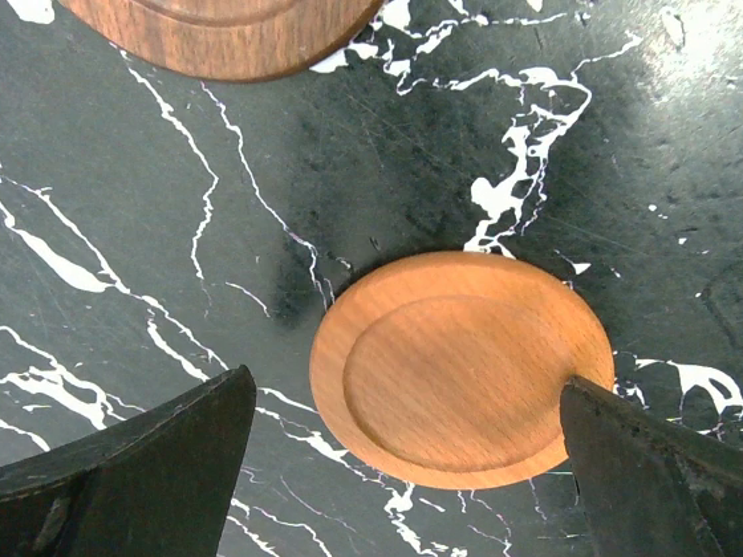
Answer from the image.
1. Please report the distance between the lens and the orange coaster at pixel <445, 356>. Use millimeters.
139
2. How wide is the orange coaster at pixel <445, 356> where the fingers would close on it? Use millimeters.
85
